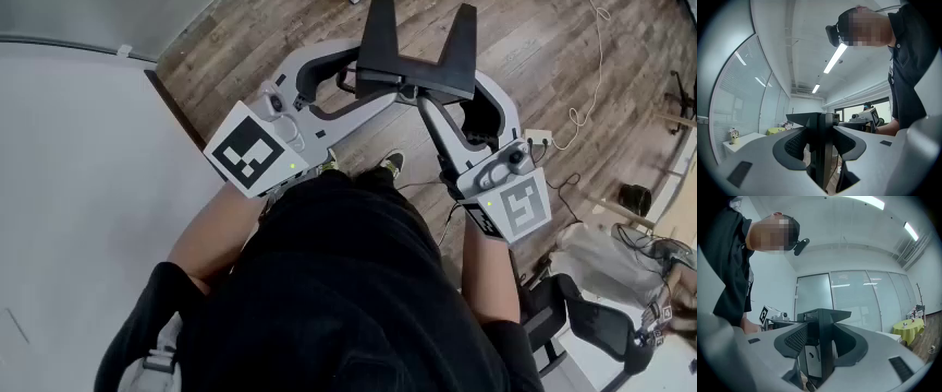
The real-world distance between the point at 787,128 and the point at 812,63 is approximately 2.72 m.
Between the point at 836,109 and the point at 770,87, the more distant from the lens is the point at 836,109.
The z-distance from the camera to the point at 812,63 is 2.29 m.
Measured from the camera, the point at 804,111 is 4.34 m away.
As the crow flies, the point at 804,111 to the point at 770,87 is 3.27 m.
